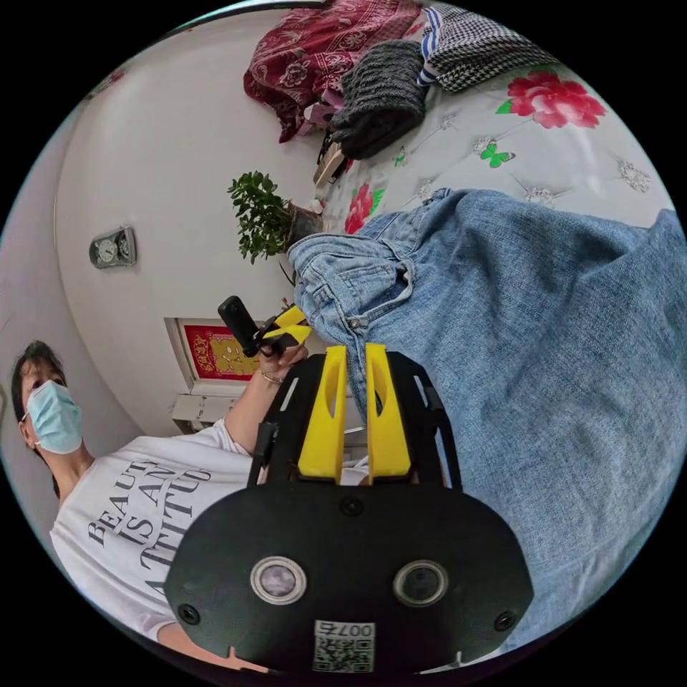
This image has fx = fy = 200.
**Depth to the point at (255, 245), please. Measure in meters. Digits only.**
0.745

**So how far away from us is the point at (356, 176) in this picture in meters? Digits only.**
0.505

**Report the depth value at the point at (321, 371). Measure in meters. Digits only.**
0.099

**Looking at this photo, what's the depth of the point at (265, 275) in meters? Digits only.**
1.209

**What's the camera depth reading for the point at (326, 422) in meters? Digits only.**
0.075

